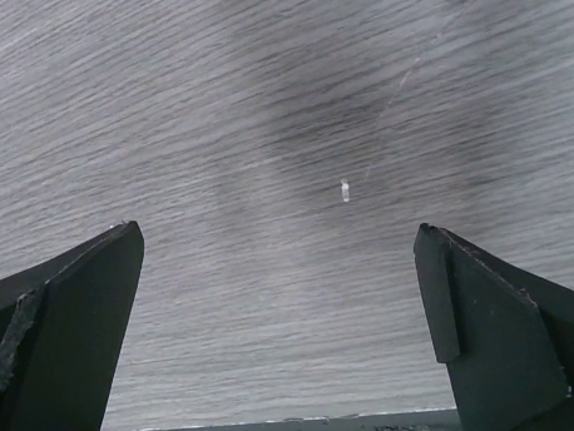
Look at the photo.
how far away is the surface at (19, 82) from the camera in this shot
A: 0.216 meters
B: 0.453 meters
A: 0.216 meters
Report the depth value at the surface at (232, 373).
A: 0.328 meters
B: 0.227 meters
B: 0.227 meters
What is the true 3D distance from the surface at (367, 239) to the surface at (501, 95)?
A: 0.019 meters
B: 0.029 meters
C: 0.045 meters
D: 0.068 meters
D: 0.068 meters
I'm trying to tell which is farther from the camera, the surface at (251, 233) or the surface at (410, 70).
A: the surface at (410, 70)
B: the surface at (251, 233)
B: the surface at (251, 233)
